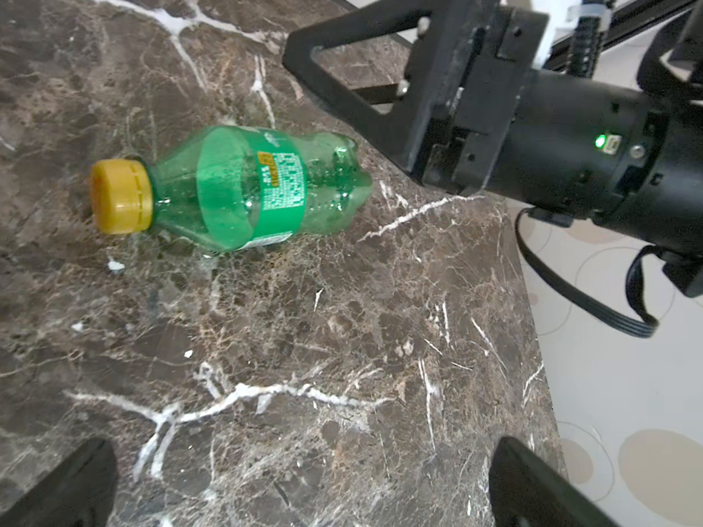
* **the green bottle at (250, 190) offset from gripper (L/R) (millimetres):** 20 left
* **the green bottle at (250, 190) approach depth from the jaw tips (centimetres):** 10.3
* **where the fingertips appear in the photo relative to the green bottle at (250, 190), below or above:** below
